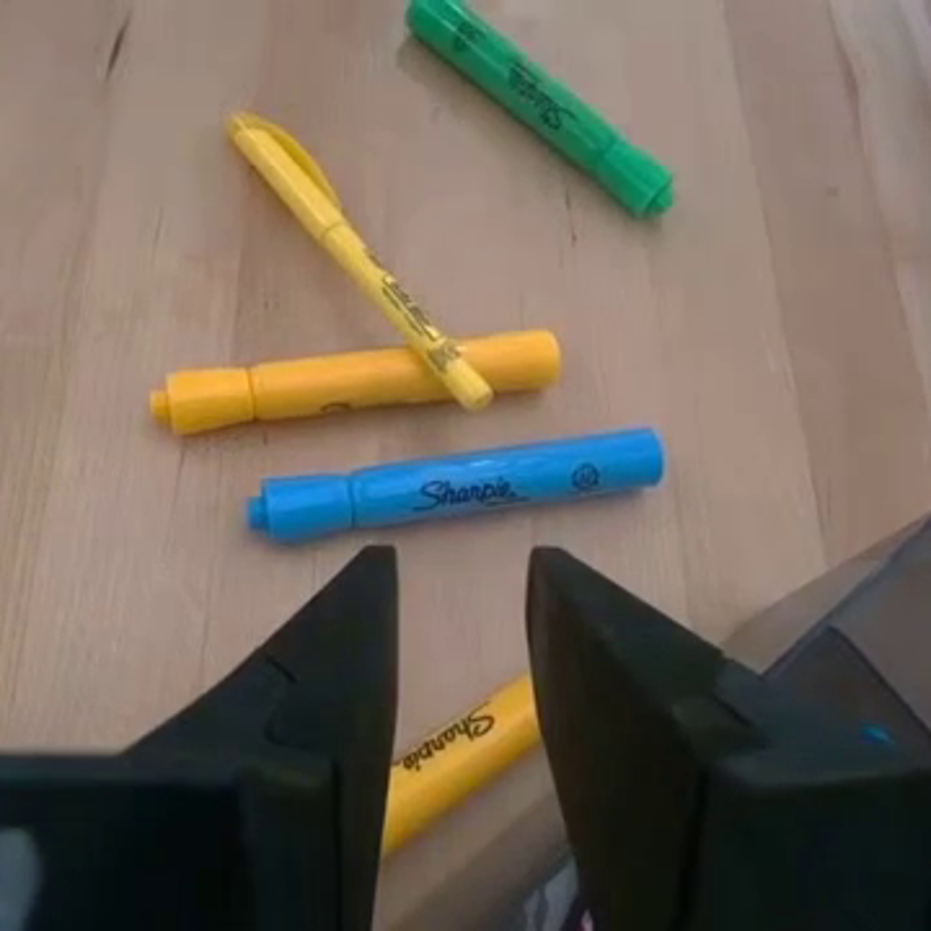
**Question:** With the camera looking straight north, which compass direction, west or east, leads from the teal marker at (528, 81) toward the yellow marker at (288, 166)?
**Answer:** West.

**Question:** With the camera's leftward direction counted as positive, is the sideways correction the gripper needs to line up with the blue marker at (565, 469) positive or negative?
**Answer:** Negative.

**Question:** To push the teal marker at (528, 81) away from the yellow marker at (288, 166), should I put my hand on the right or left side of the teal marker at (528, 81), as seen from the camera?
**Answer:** Left.

